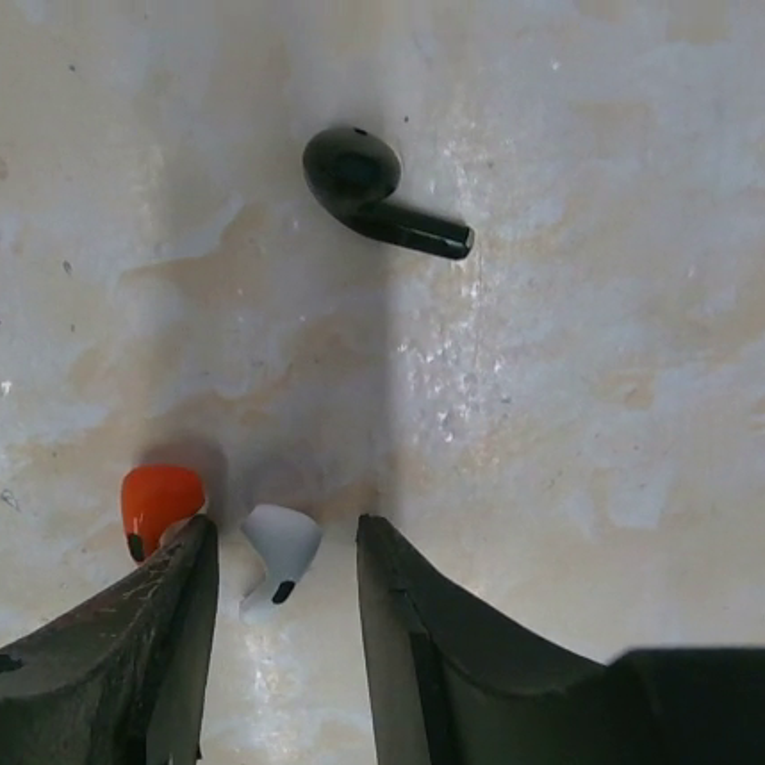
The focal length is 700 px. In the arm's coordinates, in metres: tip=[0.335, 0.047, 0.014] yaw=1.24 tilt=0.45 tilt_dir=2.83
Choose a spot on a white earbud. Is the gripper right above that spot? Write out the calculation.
White earbud: pixel (286, 535)
Going straight down, the gripper lands at: (290, 528)
Offset right in the image ≈ -0.001 m
Offset up in the image ≈ -0.001 m
Image right, in the arm's axes = (cos(yaw), sin(yaw)) = (cos(1.24), sin(1.24)) = (0.325, 0.946)
Image up, in the arm's axes = (-sin(yaw), cos(yaw)) = (-0.946, 0.325)
Move = offset right × image right + offset up × image up = -0.001 × (0.325, 0.946) + (-0.001) × (-0.946, 0.325) = (0.001, -0.001) m
Target = tip + move = (0.335, 0.047) + (0.001, -0.001) = (0.336, 0.046) m
Distance to move = √(0.001² + (-0.001)²) = 0.001 m
Lined up (within 0.02 m)? 0.001 < 0.02, so yes
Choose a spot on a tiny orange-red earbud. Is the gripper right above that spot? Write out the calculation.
Tiny orange-red earbud: pixel (163, 494)
Going straight down, the gripper lands at: (290, 528)
Offset right in the image ≈ -0.025 m
Offset up in the image ≈ 0.011 m
Image right, in the arm's axes = (cos(yaw), sin(yaw)) = (cos(1.24), sin(1.24)) = (0.325, 0.946)
Image up, in the arm's axes = (-sin(yaw), cos(yaw)) = (-0.946, 0.325)
Move = offset right × image right + offset up × image up = -0.025 × (0.325, 0.946) + 0.011 × (-0.946, 0.325) = (-0.019, -0.020) m
Target = tip + move = (0.335, 0.047) + (-0.019, -0.020) = (0.316, 0.027) m
Distance to move = √((-0.019)² + (-0.020)²) = 0.028 m
Lined up (within 0.02 m)? 0.028 ≥ 0.02, so no
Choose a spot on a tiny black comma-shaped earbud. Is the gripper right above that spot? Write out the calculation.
Tiny black comma-shaped earbud: pixel (353, 168)
Going straight down, the gripper lands at: (290, 528)
Offset right in the image ≈ 0.010 m
Offset up in the image ≈ 0.073 m
Image right, in the arm's axes = (cos(yaw), sin(yaw)) = (cos(1.24), sin(1.24)) = (0.325, 0.946)
Image up, in the arm's axes = (-sin(yaw), cos(yaw)) = (-0.946, 0.325)
Move = offset right × image right + offset up × image up = 0.010 × (0.325, 0.946) + 0.073 × (-0.946, 0.325) = (-0.066, 0.033) m
Target = tip + move = (0.335, 0.047) + (-0.066, 0.033) = (0.269, 0.080) m
Distance to move = √((-0.066)² + 0.033²) = 0.074 m
Lined up (within 0.02 m)? 0.074 ≥ 0.02, so no
